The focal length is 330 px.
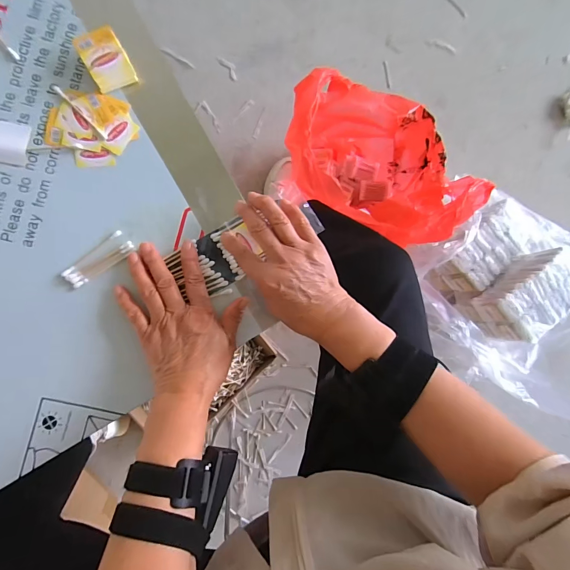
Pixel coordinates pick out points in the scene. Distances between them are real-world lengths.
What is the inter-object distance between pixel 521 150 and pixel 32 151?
116.0cm

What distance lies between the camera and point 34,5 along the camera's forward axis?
1.146 ft

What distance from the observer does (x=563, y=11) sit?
0.964 m

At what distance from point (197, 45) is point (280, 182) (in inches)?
18.72

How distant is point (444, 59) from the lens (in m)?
0.932

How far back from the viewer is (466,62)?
0.940m

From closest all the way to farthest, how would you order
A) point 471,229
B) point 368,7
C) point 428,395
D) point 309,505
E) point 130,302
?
1. point 428,395
2. point 309,505
3. point 130,302
4. point 471,229
5. point 368,7

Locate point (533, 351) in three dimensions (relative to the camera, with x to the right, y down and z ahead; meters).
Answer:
(0.622, 0.167, 0.836)

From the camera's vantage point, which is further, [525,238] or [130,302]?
[525,238]

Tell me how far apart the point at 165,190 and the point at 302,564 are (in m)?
0.373

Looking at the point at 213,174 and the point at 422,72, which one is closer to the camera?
the point at 213,174

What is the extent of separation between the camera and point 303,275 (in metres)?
0.322

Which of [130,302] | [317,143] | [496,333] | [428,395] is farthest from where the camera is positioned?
[317,143]

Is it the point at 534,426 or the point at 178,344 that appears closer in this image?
the point at 178,344

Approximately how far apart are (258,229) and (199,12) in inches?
33.51

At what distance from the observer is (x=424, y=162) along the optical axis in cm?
72.6

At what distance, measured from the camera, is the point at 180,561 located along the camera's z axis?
256 millimetres

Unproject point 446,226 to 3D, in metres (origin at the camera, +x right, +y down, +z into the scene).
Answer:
(0.289, -0.105, 0.601)

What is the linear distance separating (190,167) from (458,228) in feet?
1.643

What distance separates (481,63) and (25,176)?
1.142 metres

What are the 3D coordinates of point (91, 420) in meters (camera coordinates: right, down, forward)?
(-0.206, 0.145, 0.357)

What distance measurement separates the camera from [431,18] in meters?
0.920

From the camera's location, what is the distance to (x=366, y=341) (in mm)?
304
